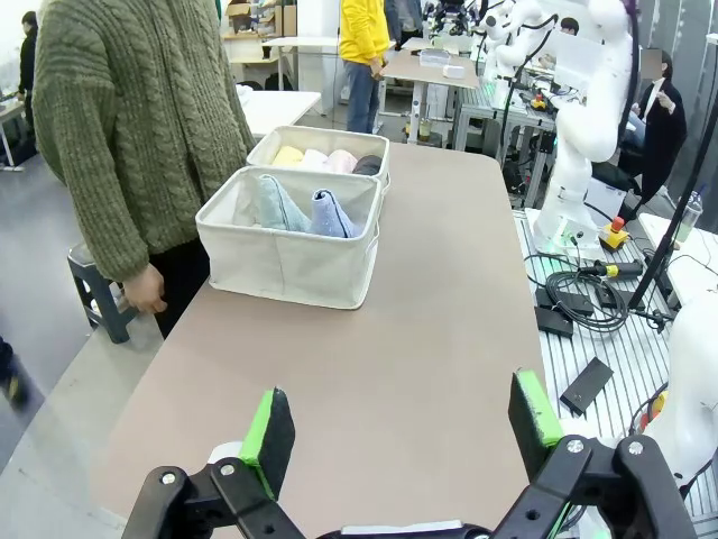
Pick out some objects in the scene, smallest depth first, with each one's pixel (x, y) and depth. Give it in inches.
light blue folded cloth: [329, 219]; 23.2 in
white fabric storage bin: [247, 258]; 24.9 in
dark gray folded cloth: [369, 165]; 36.4 in
pale pink folded cloth: [341, 161]; 37.0 in
white fabric storage bin: [325, 142]; 37.3 in
clear plastic container: [693, 210]; 37.4 in
yellow folded cloth: [288, 155]; 37.5 in
gray plastic stool: [90, 284]; 57.5 in
clear plastic container: [427, 57]; 100.9 in
cardboard box: [286, 17]; 139.4 in

